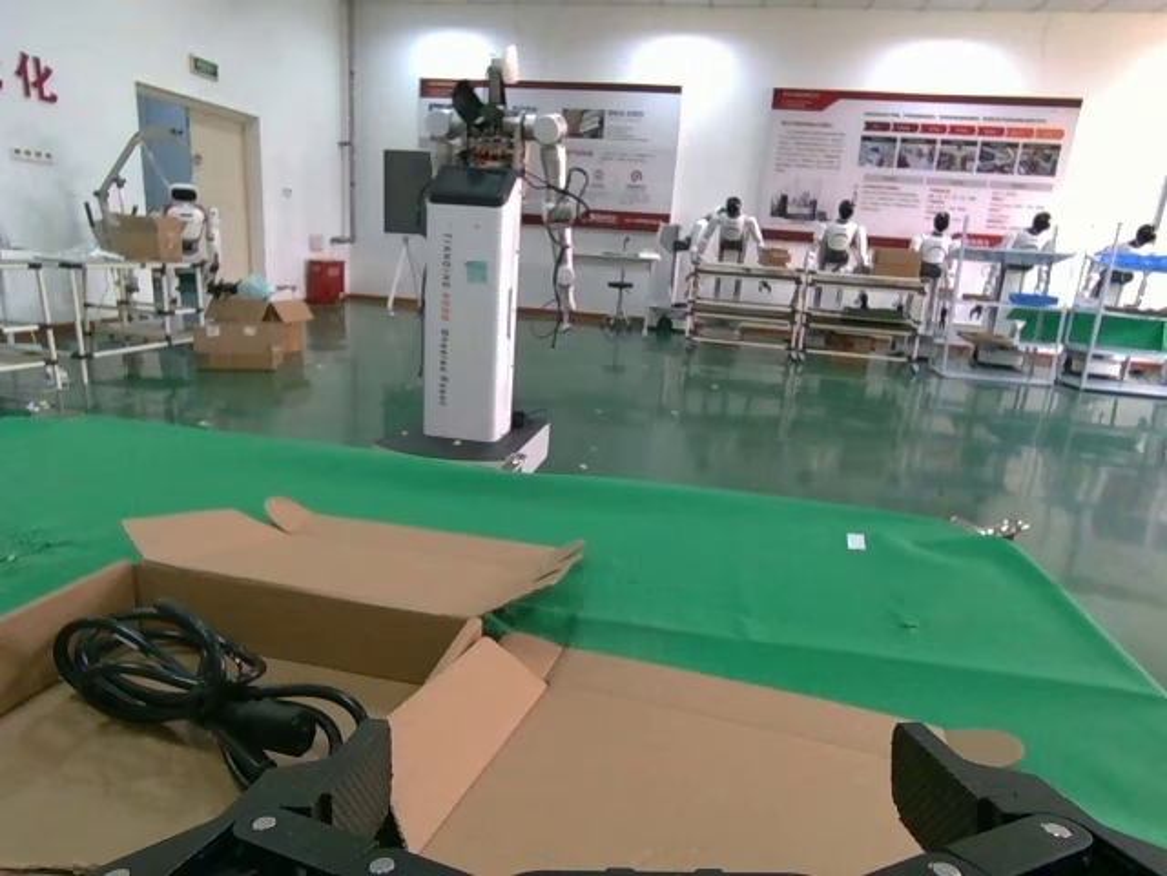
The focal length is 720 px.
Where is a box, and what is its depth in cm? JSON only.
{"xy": [143, 238], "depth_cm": 474.3}
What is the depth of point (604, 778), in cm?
36.4
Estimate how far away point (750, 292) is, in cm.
629.2
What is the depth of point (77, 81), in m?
4.817
